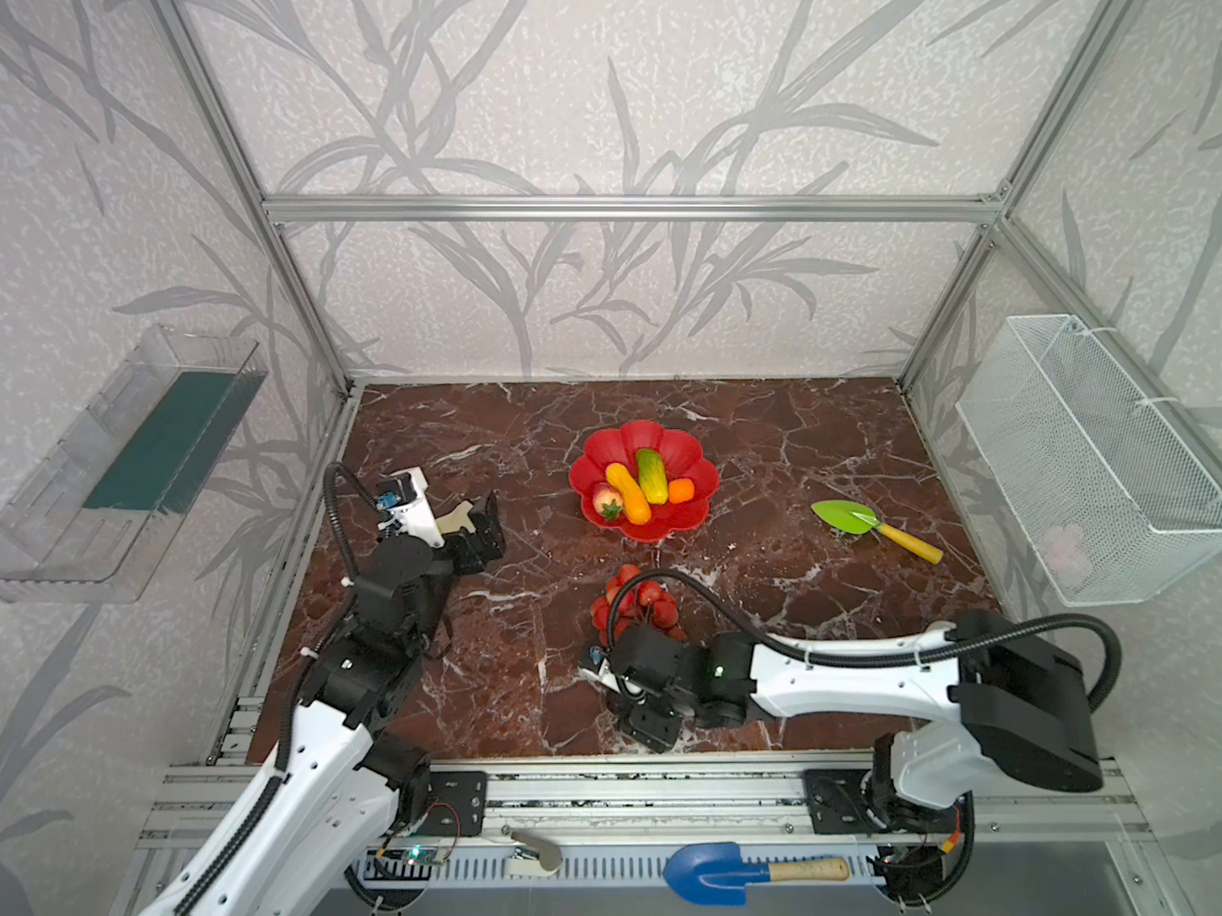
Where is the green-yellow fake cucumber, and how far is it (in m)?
(651, 468), 1.044 m
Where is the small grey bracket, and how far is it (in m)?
(531, 855), 0.714 m
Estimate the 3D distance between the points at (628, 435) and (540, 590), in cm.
32.6
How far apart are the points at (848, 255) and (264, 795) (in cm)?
110.4
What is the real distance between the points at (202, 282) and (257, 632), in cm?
54.5
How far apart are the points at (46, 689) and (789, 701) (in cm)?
75.3
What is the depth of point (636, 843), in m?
0.732
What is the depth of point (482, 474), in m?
1.095
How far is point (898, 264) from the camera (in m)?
1.080
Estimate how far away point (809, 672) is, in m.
0.527
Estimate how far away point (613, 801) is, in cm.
77.0
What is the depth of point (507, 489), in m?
1.070
